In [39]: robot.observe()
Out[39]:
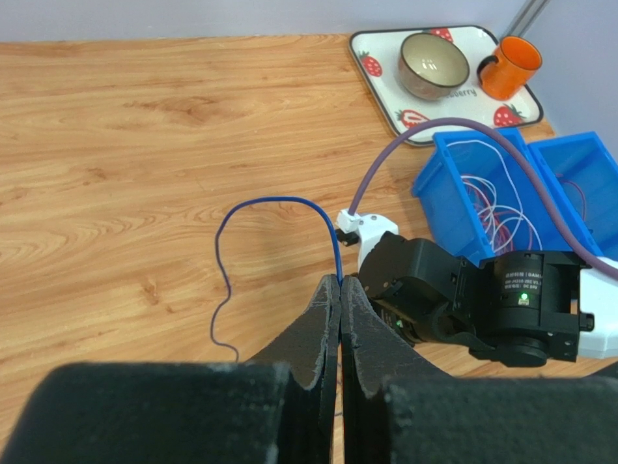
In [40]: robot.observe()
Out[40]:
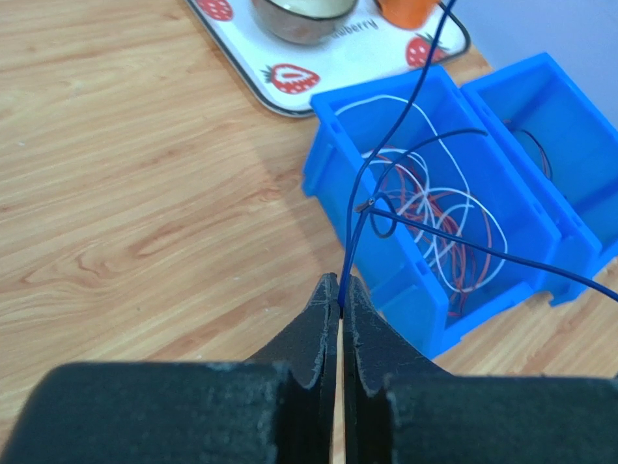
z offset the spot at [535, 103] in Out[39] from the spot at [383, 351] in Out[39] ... 736 mm
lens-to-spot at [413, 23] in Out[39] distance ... 832 mm
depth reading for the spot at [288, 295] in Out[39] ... 555 mm
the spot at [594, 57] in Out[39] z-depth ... 771 mm
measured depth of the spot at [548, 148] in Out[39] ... 630 mm
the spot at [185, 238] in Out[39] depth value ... 562 mm
